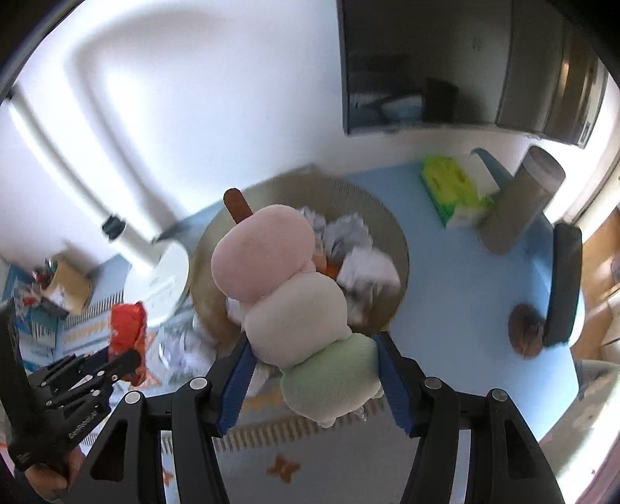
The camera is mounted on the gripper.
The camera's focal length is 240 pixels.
[request] Is it the case that the spot at pixel (x=249, y=289) lies farther from the camera than the spot at pixel (x=423, y=228)?
A: No B: Yes
[reply] A
[request] Which lies at a shorter distance from the camera: the spot at pixel (x=181, y=165) or the spot at pixel (x=436, y=185)?
A: the spot at pixel (x=181, y=165) B: the spot at pixel (x=436, y=185)
[reply] A
[request] Calculate the distance from the spot at pixel (x=436, y=185) to the spot at pixel (x=423, y=228).
A: 4.1 centimetres B: 8.8 centimetres
[reply] B
[request] Estimate, in the real 3D scene, the distance from the spot at pixel (x=278, y=395) to the spot at pixel (x=428, y=311).
A: 23.2 centimetres B: 35.2 centimetres
[reply] A
[request] Checking: how far is the spot at pixel (x=278, y=395) from my camera right now?
A: 270.8 centimetres B: 27.3 centimetres C: 58.7 centimetres D: 126.0 centimetres
[reply] B
[request] Tell me the distance from the viewpoint to the spot at pixel (x=428, y=311).
A: 30.1 centimetres B: 15.9 centimetres
[reply] A
[request] What distance separates the spot at pixel (x=182, y=90) from the camera?
A: 2.6 centimetres B: 5.2 centimetres C: 10.6 centimetres D: 21.4 centimetres
[reply] D
[request] Estimate how far the spot at pixel (x=249, y=289) lies from the spot at pixel (x=181, y=165) in the physical scene.
A: 15.4 centimetres B: 10.6 centimetres C: 32.5 centimetres D: 22.4 centimetres
[reply] C
